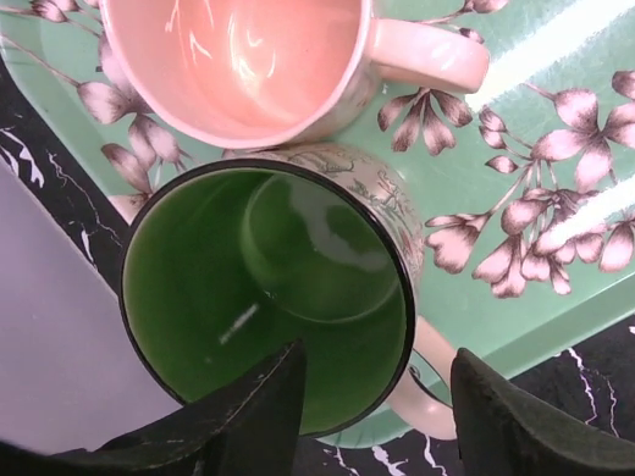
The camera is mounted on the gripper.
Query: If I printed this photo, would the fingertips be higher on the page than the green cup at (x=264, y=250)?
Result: No.
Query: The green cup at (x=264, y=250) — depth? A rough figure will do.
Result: It's about 0.25 m away.
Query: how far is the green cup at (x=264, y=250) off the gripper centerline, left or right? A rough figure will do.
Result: Best guess: 0.06 m left.
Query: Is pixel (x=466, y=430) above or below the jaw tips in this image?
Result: In the image, pixel (x=466, y=430) is below the jaw tips.
